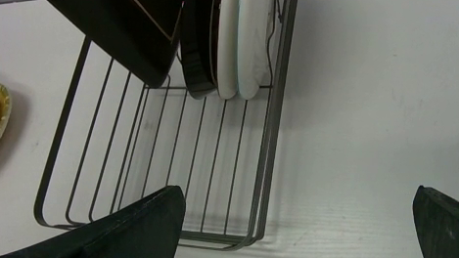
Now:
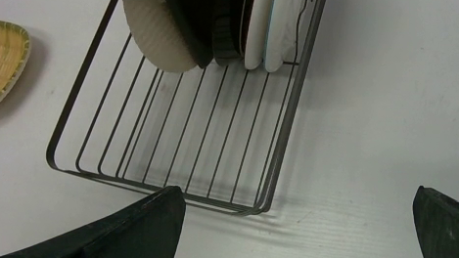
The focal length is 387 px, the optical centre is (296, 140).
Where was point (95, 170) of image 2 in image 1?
[86, 219]
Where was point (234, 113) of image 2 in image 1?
[218, 144]
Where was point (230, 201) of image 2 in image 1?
[224, 233]
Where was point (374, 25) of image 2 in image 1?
[345, 38]
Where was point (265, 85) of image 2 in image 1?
[245, 112]
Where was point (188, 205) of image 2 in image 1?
[183, 241]
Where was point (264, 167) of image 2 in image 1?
[253, 192]
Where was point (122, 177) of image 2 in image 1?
hidden
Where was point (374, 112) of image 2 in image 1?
[356, 125]
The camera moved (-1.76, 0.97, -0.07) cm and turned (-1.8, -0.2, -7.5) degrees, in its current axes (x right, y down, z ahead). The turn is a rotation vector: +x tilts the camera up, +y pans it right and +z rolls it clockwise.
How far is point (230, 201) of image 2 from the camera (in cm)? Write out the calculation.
Same point in image 1: (224, 233)
Lens distortion: small
Corrected for the turn = (224, 233) rotated by (1.8, 0.2, 7.5) degrees = (215, 210)
Parallax in x = 215 - 230 = -15 px
Pixels from centre = 215 - 296 = -81 px
Depth = (focal length × move right - pixels from centre × move ahead) / parallax = (387 × (-1.76) - (-81) × (-0.07)) / (-15) = (-681.12 - 5.67) / (-15) = -686.79 / (-15) = 45.8 cm
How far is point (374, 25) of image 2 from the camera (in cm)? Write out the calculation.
Same point in image 1: (345, 38)
Lens distortion: small
Corrected for the turn = (345, 38) rotated by (1.8, 0.2, 7.5) degrees = (361, 32)
Parallax in x = 361 - 374 = -13 px
Pixels from centre = 361 - 296 = 65 px
Depth = (focal length × move right - pixels from centre × move ahead) / parallax = (387 × (-1.76) - 65 × (-0.07)) / (-13) = (-681.12 - (-4.55)) / (-13) = -676.57 / (-13) = 52.0 cm
